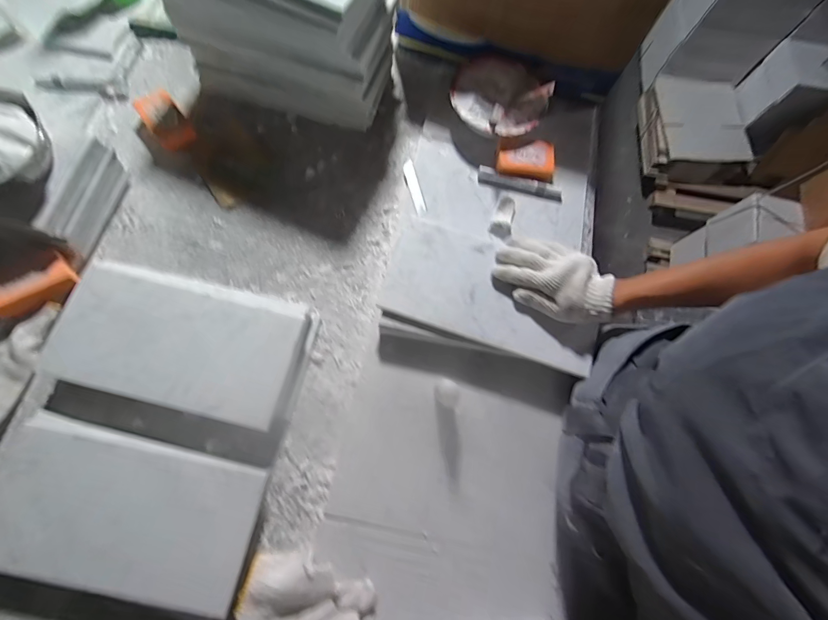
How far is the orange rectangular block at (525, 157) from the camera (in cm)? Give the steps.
Edges: (495, 161), (555, 161)
Real span ≈ 10.2 cm
Apparent span = 555 − 495 = 60 px
Focal length ≈ 370 px
Distance = focal length × real span / apparent span = 370 × 10.2 / 60 = 62.9 cm
